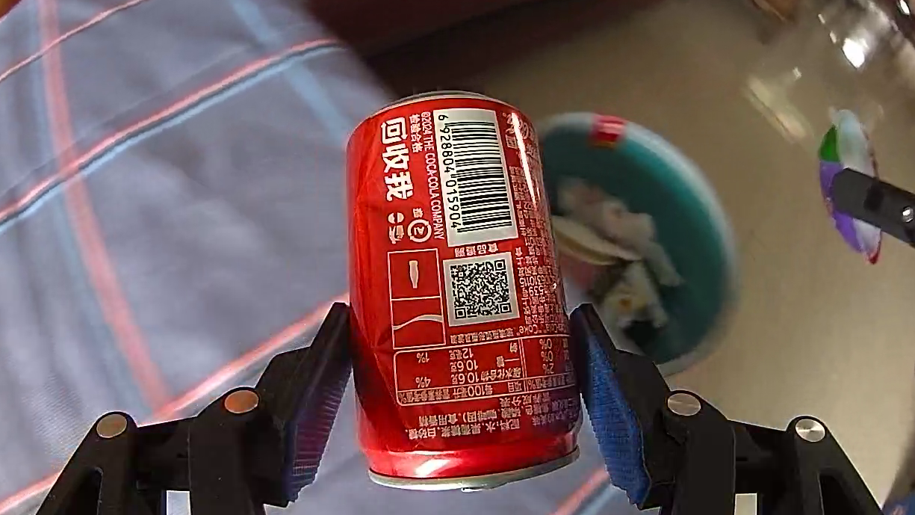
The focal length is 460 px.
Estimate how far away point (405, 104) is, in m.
0.12
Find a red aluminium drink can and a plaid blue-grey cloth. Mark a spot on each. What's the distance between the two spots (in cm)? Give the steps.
Red aluminium drink can: at (462, 364), depth: about 9.3 cm
Plaid blue-grey cloth: at (109, 199), depth: about 20.7 cm
Difference in the image plane: about 20.4 cm
Depth difference = 20.7 - 9.3 = 11.4 cm
Straight-line distance = sqrt(difference in the image plane^2 + depth difference^2) = sqrt(20.4^2 + 11.4^2) = 23.4 cm
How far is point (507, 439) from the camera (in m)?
0.09
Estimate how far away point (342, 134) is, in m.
0.26
